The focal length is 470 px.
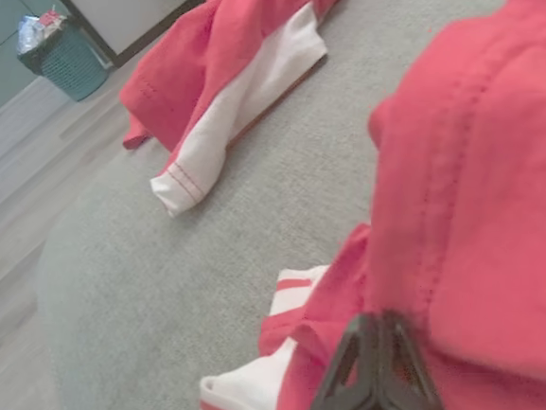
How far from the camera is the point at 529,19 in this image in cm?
9.6

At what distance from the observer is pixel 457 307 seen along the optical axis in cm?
7.8

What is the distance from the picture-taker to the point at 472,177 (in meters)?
0.08

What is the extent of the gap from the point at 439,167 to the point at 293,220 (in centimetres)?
11.2

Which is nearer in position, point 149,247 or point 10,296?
point 149,247

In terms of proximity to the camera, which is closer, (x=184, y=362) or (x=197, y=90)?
(x=184, y=362)

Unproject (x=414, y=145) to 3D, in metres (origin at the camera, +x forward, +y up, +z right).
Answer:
(0.087, 0.011, 0.026)

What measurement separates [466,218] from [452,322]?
0.02 m

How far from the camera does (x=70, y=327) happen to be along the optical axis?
277 millimetres

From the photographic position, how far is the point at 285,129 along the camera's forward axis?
246mm

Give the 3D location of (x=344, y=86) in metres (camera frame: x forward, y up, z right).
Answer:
(0.239, 0.057, 0.036)

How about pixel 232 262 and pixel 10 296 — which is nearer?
pixel 232 262

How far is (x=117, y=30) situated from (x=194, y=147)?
2.12m

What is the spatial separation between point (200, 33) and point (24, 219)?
1461 mm

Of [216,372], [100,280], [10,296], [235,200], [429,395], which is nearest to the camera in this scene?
[429,395]

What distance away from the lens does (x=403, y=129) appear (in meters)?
0.09

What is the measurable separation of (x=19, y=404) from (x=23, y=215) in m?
0.81

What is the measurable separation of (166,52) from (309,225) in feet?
0.50

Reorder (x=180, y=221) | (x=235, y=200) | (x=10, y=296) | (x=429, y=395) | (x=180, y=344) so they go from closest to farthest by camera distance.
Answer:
(x=429, y=395) → (x=180, y=344) → (x=235, y=200) → (x=180, y=221) → (x=10, y=296)

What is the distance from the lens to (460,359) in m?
0.08

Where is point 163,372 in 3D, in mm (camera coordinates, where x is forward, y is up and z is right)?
(190, -67, -44)

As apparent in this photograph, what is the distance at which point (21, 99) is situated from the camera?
2886 millimetres

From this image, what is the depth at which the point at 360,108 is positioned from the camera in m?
0.22
